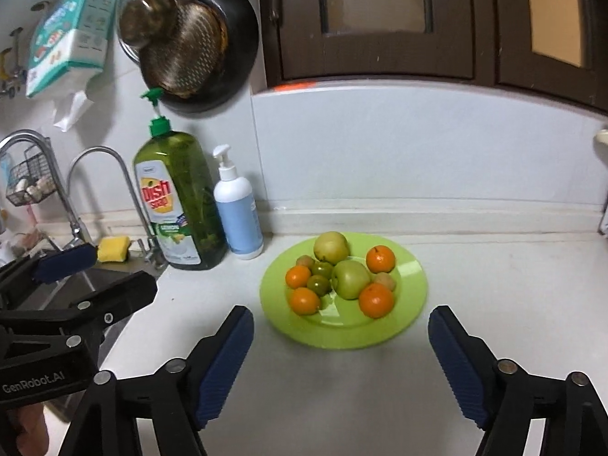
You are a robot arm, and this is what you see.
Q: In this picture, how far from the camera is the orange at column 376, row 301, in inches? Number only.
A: 12.3
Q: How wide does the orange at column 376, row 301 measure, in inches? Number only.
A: 1.6
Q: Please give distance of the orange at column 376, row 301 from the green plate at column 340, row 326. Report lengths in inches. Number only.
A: 2.1
